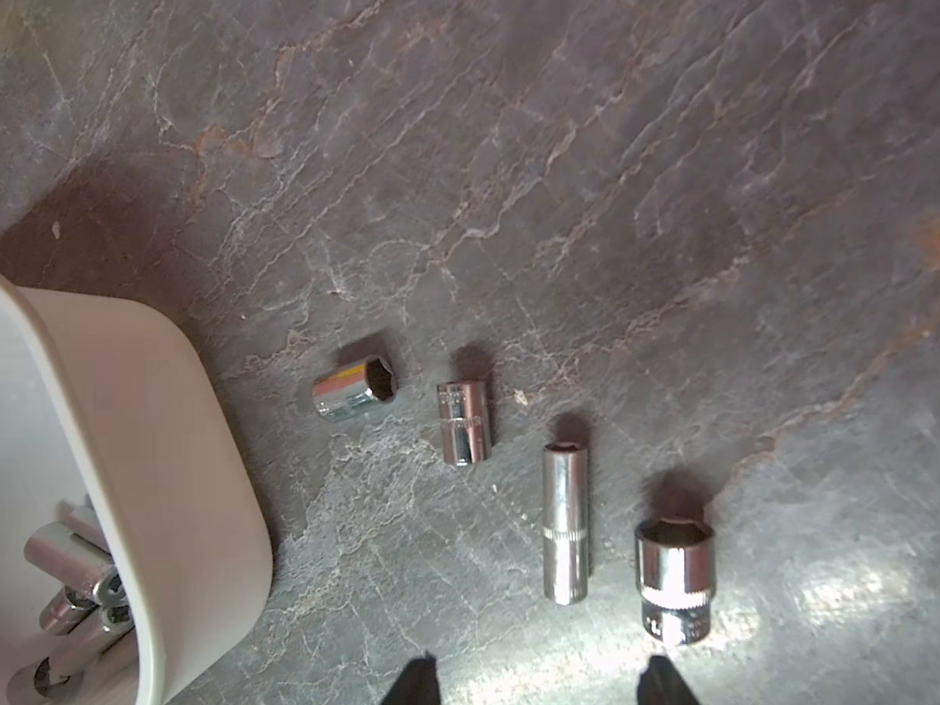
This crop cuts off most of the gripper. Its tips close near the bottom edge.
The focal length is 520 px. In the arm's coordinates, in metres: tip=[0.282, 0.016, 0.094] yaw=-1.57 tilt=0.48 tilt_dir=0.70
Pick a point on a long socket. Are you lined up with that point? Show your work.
Long socket: pixel (563, 459)
Where the gripper would land: (616, 530)
Error right in the image ≈ -0.015 m
Error up in the image ≈ 0.025 m
Image right, in the arm's axes = (cos(yaw), sin(yaw)) = (cos(-1.57), sin(-1.57)) = (0.001, -1.000)
Image up, in the arm's axes = (-sin(yaw), cos(yaw)) = (1.000, 0.001)
Move = error right * image right + error up * image up = -0.015 * (0.001, -1.000) + 0.025 * (1.000, 0.001) = (0.025, 0.015) m
Goal = tip + move = (0.282, 0.016) + (0.025, 0.015) = (0.307, 0.031) m
Distance to move = sqrt(0.025^2 + 0.015^2) = 0.029 m
Lined up (within 0.02 m)? 0.029 >= 0.02, so no
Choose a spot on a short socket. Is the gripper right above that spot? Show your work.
Short socket: pixel (676, 560)
Where the gripper would land: (616, 530)
Error right in the image ≈ 0.021 m
Error up in the image ≈ 0.002 m
Image right, in the arm's axes = (cos(yaw), sin(yaw)) = (cos(-1.57), sin(-1.57)) = (0.001, -1.000)
Image up, in the arm's axes = (-sin(yaw), cos(yaw)) = (1.000, 0.001)
Move = error right * image right + error up * image up = 0.021 * (0.001, -1.000) + 0.002 * (1.000, 0.001) = (0.002, -0.021) m
Goal = tip + move = (0.282, 0.016) + (0.002, -0.021) = (0.284, -0.005) m
Distance to move = sqrt(0.002^2 + (-0.021)^2) = 0.021 m
Lined up (within 0.02 m)? 0.021 >= 0.02, so no
